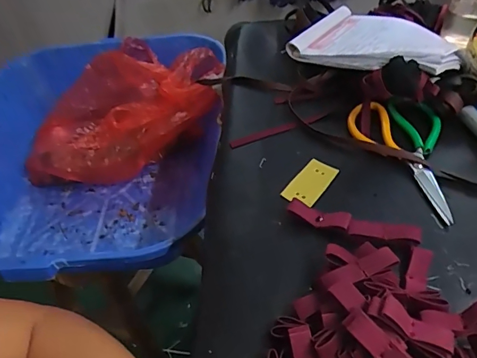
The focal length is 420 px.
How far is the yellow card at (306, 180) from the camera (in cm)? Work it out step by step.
Opposite edges: (322, 162), (290, 201)
Physical size: about 5.7 cm
Size in pixels = sqrt((322 - 290)^2 + (201 - 162)^2) = 50 px
Depth = focal length * physical size / size in pixels = 420 * 5.7 / 50 = 47.9 cm
